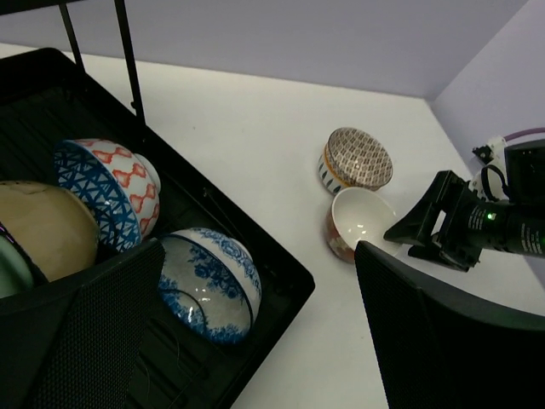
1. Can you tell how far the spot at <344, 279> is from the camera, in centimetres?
47.9 cm
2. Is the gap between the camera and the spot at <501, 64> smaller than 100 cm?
Yes
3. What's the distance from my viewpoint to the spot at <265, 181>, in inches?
20.5 in
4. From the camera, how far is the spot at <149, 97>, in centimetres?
52.6 cm
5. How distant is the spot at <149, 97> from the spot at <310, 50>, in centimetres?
31.1 cm
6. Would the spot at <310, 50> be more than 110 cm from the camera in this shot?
No
